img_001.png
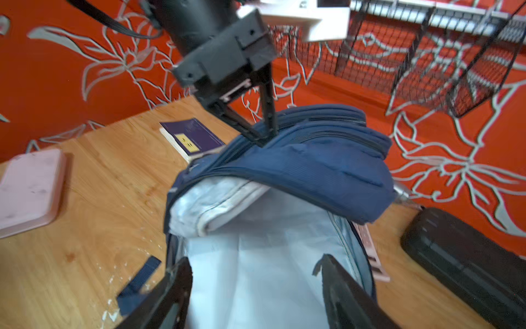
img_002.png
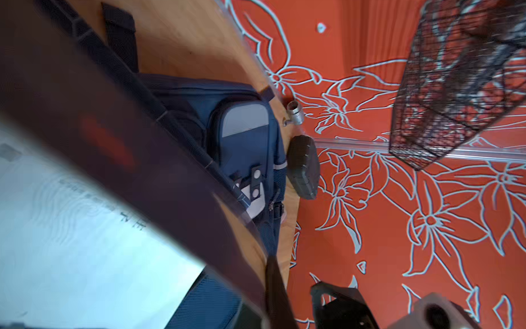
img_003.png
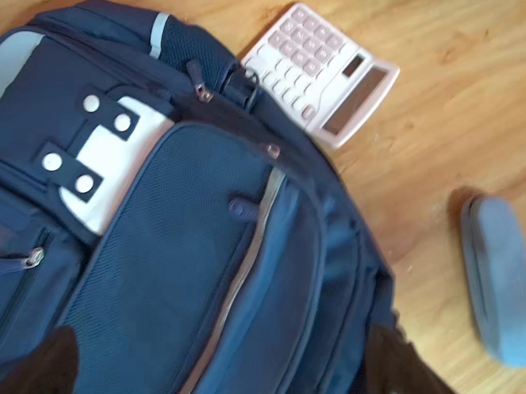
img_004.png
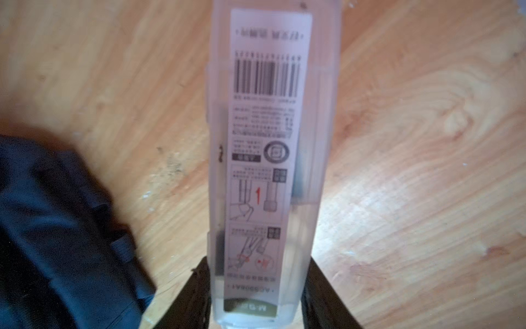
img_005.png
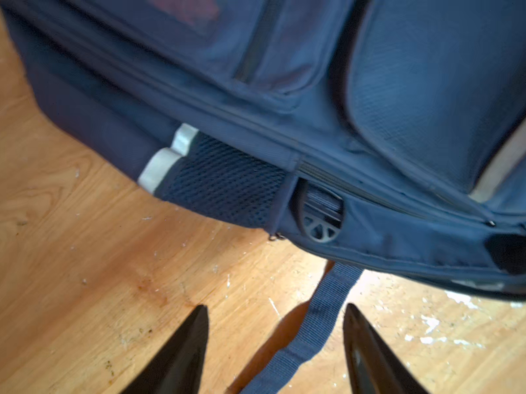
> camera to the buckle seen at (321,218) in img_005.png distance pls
Approx. 0.128 metres.
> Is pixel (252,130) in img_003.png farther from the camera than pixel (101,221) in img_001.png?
No.
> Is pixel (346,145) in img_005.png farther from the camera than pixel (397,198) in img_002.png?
No.
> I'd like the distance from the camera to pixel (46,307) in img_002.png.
Approx. 0.109 metres.
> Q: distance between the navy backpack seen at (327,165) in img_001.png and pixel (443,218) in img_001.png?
Approx. 0.460 metres.
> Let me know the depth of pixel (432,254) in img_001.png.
Approx. 0.368 metres.
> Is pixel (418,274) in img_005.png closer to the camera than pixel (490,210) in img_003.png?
Yes.
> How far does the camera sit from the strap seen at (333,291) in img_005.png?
Approx. 0.175 metres.
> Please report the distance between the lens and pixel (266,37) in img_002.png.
Approx. 0.374 metres.
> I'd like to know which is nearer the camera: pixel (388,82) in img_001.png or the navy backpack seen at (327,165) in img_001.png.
The navy backpack seen at (327,165) in img_001.png.
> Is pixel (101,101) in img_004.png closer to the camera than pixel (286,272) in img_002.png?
Yes.
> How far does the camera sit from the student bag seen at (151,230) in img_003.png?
Approx. 0.273 metres.
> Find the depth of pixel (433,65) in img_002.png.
Approx. 0.351 metres.
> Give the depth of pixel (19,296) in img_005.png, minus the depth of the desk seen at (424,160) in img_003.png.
-0.244 metres.
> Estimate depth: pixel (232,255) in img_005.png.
Approx. 0.174 metres.
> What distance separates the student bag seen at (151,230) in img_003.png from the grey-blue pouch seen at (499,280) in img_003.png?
Approx. 0.357 metres.
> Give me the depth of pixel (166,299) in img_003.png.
Approx. 0.271 metres.
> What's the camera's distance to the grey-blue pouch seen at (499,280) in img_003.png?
Approx. 0.382 metres.
